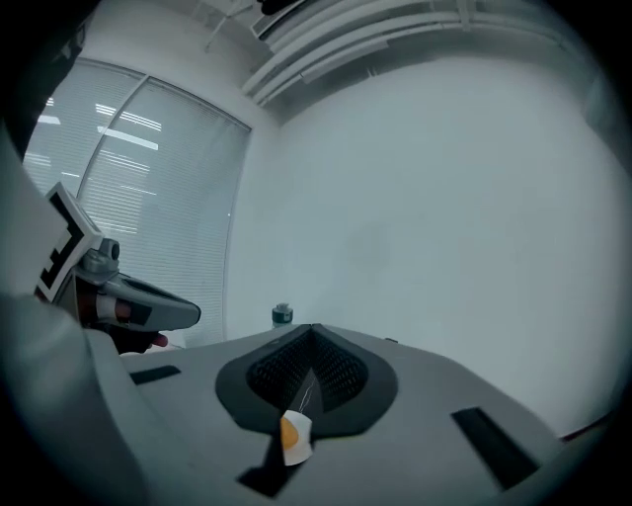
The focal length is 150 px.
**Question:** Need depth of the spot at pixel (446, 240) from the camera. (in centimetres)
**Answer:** 50.9cm

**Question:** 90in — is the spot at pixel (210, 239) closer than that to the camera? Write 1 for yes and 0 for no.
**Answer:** 1

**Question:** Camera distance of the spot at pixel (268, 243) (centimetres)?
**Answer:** 113.5cm

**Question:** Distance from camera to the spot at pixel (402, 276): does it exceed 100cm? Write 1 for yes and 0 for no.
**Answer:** 0

